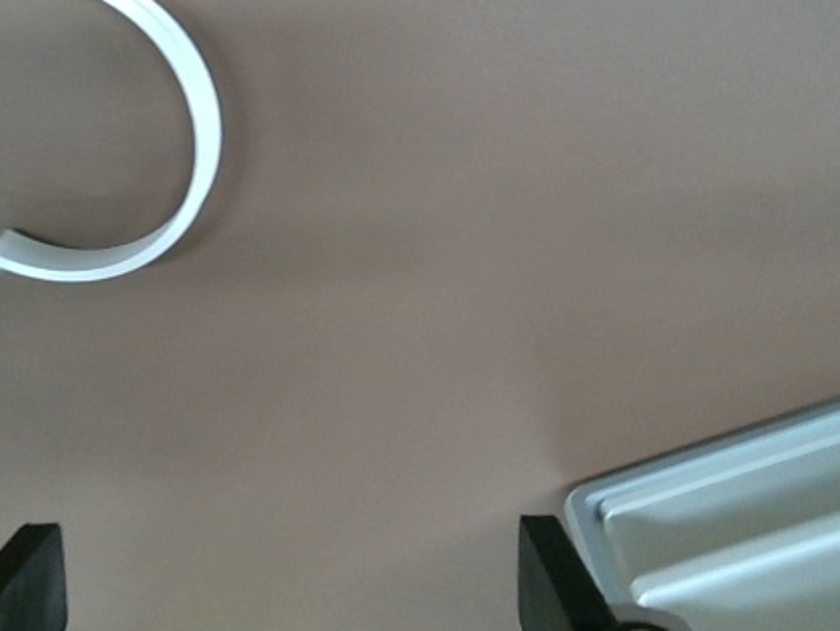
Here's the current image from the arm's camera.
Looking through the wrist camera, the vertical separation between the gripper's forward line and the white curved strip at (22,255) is 35 mm up.
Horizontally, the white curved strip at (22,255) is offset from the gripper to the left.
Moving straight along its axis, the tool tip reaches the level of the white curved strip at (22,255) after 246 mm.
